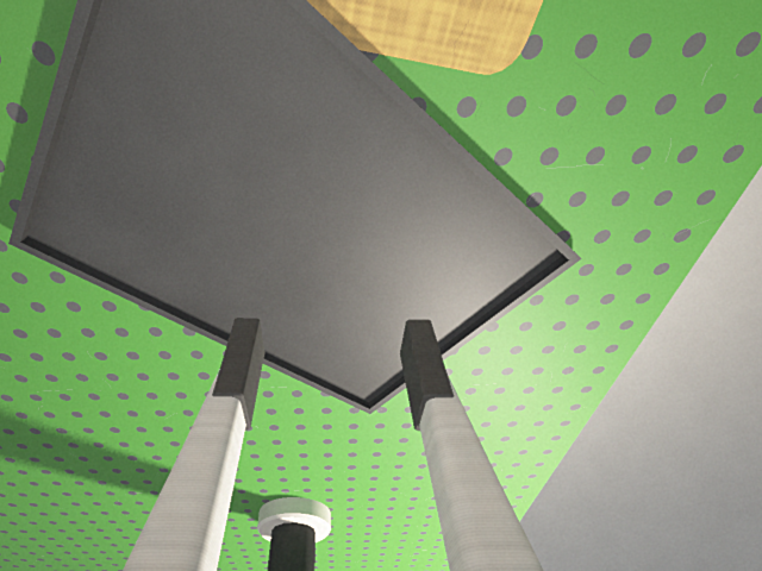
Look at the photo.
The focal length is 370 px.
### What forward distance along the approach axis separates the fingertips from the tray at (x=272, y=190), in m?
0.106 metres or so.

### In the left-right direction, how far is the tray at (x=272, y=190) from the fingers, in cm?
About 3.4 centimetres to the left.

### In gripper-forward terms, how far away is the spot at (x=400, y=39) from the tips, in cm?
I'd say 11.2 centimetres.

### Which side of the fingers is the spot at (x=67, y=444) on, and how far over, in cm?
26.6 centimetres to the left to line up with the spot at (x=67, y=444).

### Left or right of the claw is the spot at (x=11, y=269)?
Going by the photo, left.

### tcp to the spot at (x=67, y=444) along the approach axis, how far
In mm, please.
The spot at (x=67, y=444): 98 millimetres.

